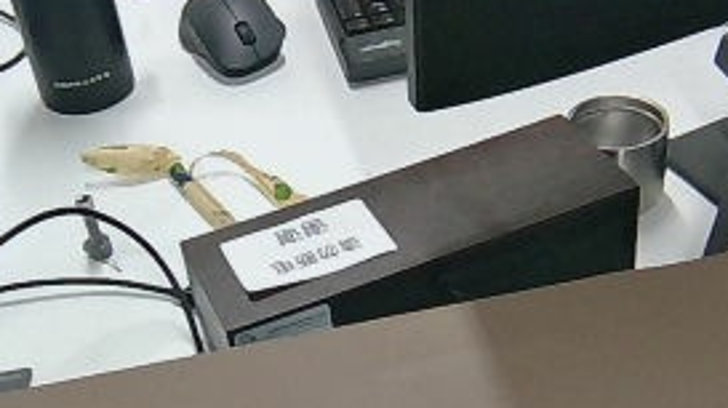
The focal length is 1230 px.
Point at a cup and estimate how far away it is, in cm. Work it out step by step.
Pixel: (630, 126)
Opposite edges: (602, 96), (662, 174)
Apparent size = √((662 - 602)² + (174 - 96)²) = 98 px
Real size ≈ 5.8 cm
Depth = focal length × real size / apparent size = 1230 × 5.8 / 98 = 72.8 cm
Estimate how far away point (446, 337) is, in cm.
51.4
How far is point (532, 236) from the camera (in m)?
0.620
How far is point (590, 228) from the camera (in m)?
0.631
